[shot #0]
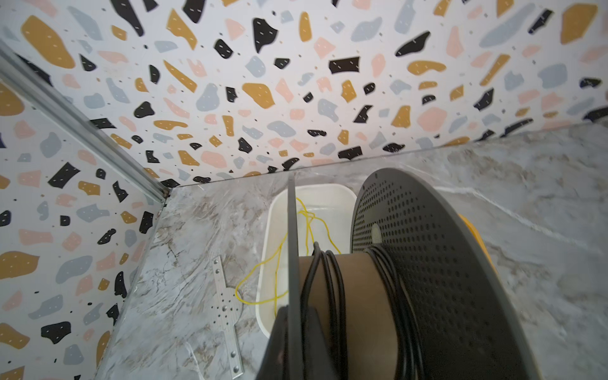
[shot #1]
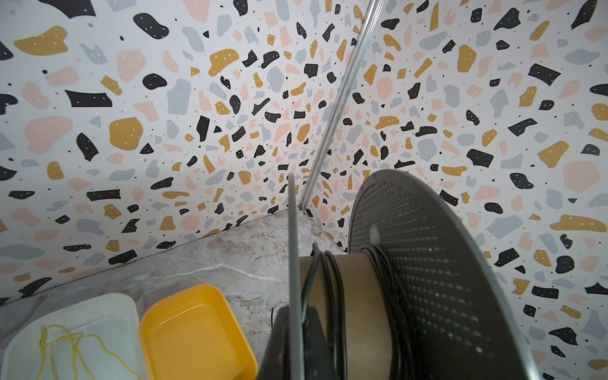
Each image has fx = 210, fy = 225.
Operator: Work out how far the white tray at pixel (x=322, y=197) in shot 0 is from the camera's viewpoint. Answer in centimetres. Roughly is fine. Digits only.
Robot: 42
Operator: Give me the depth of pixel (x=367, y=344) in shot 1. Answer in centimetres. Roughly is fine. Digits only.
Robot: 10
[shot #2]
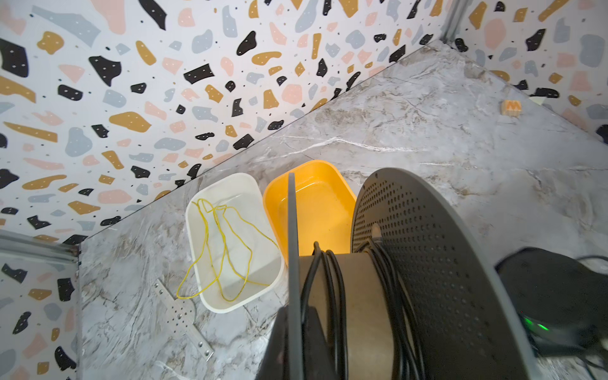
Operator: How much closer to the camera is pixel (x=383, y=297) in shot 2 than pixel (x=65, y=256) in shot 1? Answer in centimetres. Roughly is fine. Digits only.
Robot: 35
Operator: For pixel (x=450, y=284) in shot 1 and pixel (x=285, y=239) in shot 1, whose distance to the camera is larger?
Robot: pixel (x=285, y=239) in shot 1
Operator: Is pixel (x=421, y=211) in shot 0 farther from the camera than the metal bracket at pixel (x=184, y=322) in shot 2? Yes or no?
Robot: No
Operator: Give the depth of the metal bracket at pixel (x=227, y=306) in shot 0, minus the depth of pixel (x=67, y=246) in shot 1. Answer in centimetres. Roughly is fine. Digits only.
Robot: -7
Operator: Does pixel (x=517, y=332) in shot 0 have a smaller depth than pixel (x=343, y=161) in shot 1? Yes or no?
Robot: Yes
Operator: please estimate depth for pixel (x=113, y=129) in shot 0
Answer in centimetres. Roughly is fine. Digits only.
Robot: 45
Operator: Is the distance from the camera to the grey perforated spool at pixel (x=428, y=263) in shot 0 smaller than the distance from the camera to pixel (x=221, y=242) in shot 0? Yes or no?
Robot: Yes
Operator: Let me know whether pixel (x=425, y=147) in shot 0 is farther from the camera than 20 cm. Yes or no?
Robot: Yes
